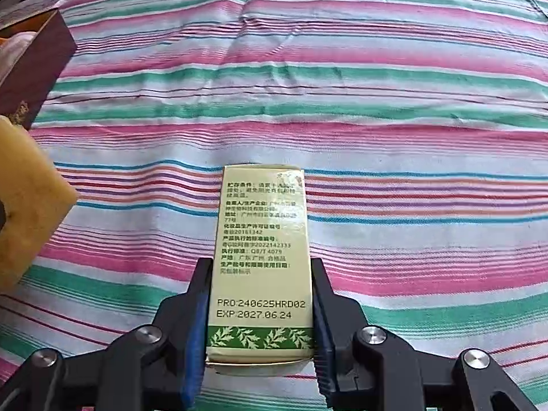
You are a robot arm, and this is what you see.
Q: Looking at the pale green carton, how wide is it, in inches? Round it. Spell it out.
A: one inch
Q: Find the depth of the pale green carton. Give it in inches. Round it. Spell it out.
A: four inches
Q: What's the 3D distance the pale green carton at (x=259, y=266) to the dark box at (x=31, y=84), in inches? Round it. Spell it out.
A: eleven inches
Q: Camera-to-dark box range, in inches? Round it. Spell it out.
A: ten inches
